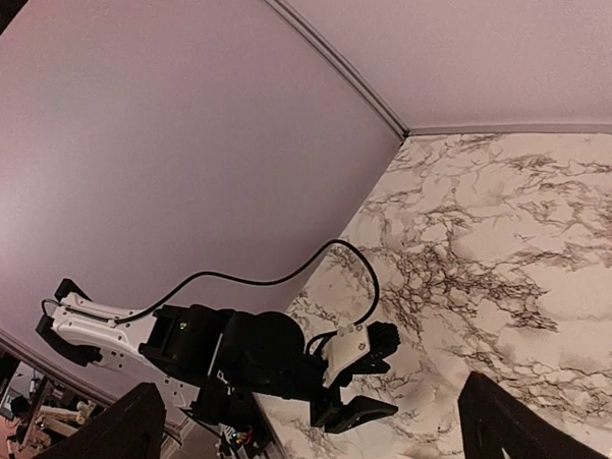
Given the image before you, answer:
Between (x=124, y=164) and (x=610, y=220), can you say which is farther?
(x=124, y=164)

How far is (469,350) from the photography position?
1.333ft

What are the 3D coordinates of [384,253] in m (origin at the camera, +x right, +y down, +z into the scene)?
(0.150, 0.047, 0.661)

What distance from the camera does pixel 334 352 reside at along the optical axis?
1.195 ft

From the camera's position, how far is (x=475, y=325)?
424 mm

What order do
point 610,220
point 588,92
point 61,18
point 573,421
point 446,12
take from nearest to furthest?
point 573,421 < point 610,220 < point 588,92 < point 446,12 < point 61,18

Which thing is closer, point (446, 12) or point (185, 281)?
point (446, 12)

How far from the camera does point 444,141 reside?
71.7 centimetres

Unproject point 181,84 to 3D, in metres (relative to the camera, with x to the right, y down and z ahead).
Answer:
(-0.268, -0.311, 0.682)

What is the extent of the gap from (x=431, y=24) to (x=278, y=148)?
16.98 inches

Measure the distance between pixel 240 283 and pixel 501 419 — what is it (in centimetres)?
75.9

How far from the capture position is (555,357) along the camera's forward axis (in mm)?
309

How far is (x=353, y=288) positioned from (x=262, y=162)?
1.143 feet

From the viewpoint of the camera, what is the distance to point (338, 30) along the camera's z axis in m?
0.706

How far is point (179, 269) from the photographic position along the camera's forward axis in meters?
0.742

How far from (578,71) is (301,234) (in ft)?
2.220

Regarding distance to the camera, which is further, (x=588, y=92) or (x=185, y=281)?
(x=185, y=281)

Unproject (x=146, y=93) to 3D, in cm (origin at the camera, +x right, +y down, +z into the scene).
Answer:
(-33.8, -28.7, 65.1)

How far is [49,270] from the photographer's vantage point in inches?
24.34

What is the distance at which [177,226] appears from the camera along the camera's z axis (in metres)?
0.726

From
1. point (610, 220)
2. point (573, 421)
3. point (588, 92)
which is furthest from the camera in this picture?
point (588, 92)

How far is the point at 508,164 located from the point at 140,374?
715mm

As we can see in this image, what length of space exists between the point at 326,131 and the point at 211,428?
0.767 metres
